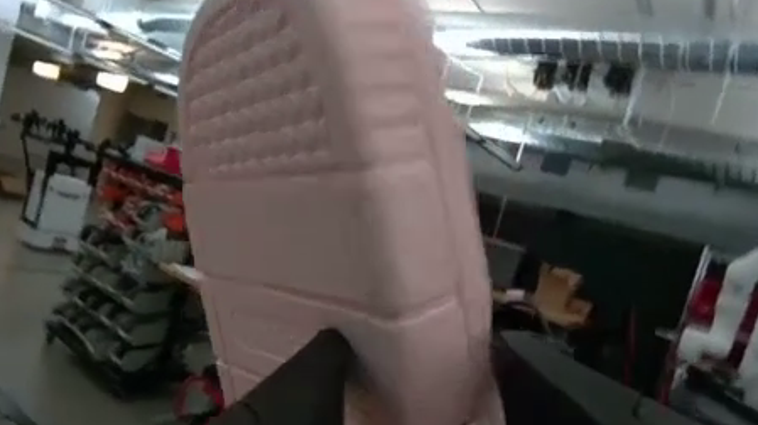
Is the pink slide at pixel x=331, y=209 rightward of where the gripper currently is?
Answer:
No.
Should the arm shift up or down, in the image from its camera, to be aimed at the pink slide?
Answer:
Up.
